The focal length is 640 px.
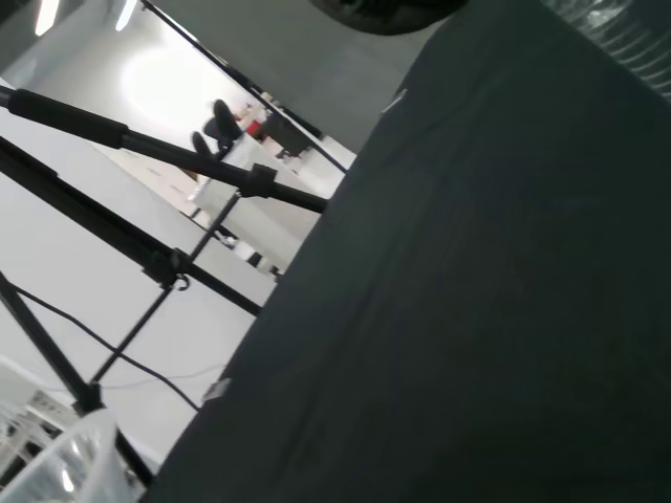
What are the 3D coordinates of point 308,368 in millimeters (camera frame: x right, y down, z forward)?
(-19, 77, 423)

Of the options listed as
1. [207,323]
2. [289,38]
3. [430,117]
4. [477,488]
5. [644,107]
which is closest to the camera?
[477,488]

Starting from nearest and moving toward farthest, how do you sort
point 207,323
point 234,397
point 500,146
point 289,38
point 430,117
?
1. point 500,146
2. point 234,397
3. point 430,117
4. point 289,38
5. point 207,323

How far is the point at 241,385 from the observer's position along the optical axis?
0.519 m

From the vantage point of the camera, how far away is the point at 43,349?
2.414ft

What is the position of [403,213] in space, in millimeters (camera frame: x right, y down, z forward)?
(48, -30, 477)

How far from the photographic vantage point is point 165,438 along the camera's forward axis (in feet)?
6.394

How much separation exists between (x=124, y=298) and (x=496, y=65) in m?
1.636

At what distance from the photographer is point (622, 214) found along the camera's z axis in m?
0.257

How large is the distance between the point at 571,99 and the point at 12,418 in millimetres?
2400

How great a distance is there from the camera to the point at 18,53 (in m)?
5.518

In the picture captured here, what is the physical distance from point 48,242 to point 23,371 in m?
0.400

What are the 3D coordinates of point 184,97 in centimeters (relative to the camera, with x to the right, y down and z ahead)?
(-145.0, -146.2, 605.6)

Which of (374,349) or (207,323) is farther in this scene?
(207,323)

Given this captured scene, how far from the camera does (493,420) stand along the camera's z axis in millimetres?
237

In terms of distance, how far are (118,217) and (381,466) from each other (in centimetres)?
62.8

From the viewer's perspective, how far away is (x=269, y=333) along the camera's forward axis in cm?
55.3

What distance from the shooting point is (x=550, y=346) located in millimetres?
239

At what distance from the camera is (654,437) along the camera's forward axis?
17.7cm

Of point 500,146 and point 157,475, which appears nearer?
point 500,146

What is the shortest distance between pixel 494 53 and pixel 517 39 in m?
0.030

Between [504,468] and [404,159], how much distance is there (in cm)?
38.8

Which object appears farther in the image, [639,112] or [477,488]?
[639,112]
